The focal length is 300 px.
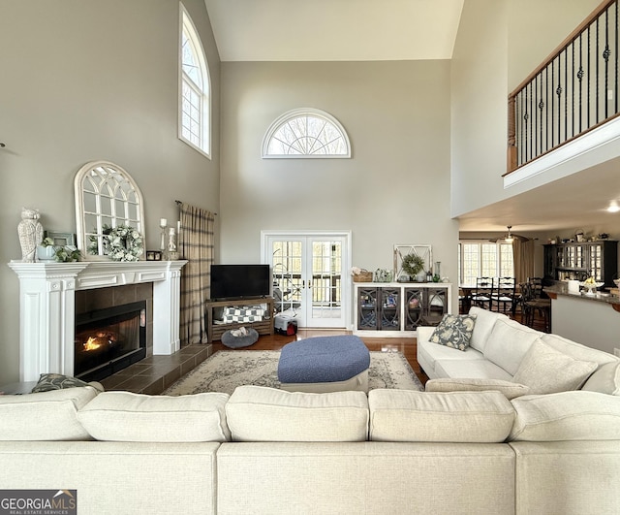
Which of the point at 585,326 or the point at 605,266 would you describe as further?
the point at 605,266

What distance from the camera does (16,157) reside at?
2281mm

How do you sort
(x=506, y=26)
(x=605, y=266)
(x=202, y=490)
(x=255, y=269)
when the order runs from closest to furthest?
(x=202, y=490) < (x=506, y=26) < (x=255, y=269) < (x=605, y=266)

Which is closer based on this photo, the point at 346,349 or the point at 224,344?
the point at 346,349

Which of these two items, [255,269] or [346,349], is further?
[255,269]

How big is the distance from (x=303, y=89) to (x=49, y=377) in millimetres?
5861

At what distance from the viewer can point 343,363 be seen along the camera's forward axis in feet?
9.15

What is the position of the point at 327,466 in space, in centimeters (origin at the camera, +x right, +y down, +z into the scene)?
(7, 82, 118)

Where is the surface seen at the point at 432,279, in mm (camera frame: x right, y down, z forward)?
(2320, 422, 5672)

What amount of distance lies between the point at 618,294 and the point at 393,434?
15.3 ft

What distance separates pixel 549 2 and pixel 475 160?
1967mm

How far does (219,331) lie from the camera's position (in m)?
5.13

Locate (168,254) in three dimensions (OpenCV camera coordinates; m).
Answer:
(-1.89, -0.04, 3.99)

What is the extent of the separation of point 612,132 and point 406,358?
128 inches

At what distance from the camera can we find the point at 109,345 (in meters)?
3.35

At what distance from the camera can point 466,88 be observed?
5062 millimetres

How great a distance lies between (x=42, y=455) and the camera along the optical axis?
3.91ft

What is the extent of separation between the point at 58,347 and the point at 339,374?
2.35 metres

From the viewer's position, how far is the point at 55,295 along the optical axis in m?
2.39

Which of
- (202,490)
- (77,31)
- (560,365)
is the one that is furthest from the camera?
(77,31)

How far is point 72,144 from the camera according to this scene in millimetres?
2699

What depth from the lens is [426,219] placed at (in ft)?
19.2

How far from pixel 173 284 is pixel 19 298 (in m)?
1.73
